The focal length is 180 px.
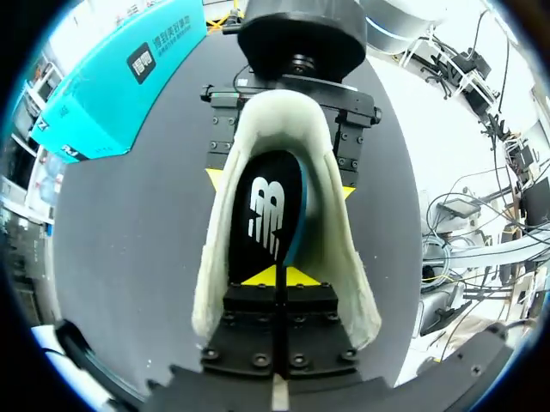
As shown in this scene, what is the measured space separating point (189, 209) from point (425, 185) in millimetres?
1520

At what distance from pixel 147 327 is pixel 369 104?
1.056ft

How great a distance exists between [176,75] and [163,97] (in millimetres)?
68

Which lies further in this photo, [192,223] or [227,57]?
[227,57]

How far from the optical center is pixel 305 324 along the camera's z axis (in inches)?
2.52

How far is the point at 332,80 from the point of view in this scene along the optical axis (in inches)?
4.29

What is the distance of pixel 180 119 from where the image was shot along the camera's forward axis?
20.7 cm

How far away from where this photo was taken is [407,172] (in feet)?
0.66

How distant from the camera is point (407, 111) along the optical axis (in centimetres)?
128.9

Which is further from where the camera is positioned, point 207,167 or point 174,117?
point 174,117

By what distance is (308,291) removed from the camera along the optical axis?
80mm

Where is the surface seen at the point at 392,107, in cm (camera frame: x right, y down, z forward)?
(19.6, -16.4, 23.7)

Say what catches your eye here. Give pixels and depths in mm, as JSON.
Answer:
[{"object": "insole", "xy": [263, 215], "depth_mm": 120}]

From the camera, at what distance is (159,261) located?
0.520ft

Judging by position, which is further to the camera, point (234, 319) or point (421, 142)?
point (421, 142)

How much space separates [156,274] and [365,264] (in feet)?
0.74

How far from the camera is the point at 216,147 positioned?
13.3cm

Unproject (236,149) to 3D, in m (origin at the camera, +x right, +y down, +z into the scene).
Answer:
(-0.023, -0.029, 0.096)
